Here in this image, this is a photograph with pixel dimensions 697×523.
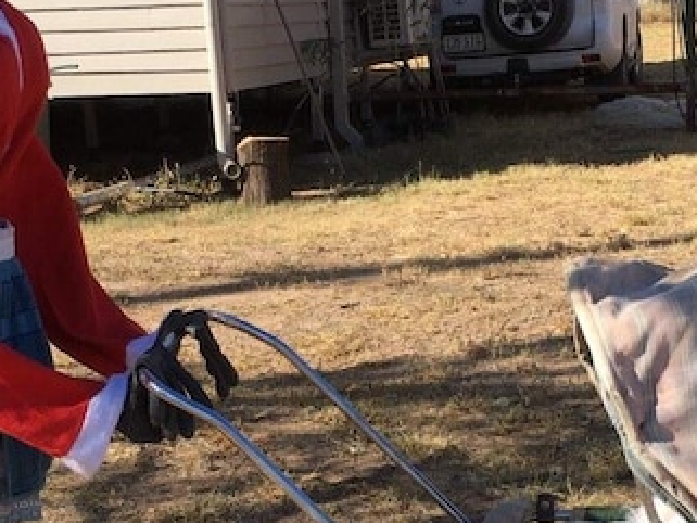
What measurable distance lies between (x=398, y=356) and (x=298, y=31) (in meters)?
7.15

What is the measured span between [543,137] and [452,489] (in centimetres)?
924

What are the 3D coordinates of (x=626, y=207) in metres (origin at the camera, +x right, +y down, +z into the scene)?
(1.85, -0.36, 9.89)

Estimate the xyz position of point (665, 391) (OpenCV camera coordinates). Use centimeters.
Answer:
(50, 21, 233)

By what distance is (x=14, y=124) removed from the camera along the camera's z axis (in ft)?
8.37

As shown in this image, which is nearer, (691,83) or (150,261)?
(150,261)

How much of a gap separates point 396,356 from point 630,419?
419 cm

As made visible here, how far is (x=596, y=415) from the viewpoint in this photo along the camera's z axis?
555cm

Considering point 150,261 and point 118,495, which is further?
point 150,261

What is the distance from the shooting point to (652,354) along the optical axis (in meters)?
2.34

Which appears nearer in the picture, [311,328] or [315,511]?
[315,511]

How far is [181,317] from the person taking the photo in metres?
2.56

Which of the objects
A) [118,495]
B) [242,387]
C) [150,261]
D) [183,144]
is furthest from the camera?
[183,144]

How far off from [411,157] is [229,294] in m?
5.19

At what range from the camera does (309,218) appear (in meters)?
10.2

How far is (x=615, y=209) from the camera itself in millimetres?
9833

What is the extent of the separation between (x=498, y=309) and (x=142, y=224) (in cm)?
362

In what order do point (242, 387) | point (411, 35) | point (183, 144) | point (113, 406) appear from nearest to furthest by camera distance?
point (113, 406), point (242, 387), point (183, 144), point (411, 35)

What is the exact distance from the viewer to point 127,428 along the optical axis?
7.52 feet

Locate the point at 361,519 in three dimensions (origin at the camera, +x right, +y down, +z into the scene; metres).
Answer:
(0.04, 0.83, 4.72)

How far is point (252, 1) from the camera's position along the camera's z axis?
11881 mm

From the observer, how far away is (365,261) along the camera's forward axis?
860cm

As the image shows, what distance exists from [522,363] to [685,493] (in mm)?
4032
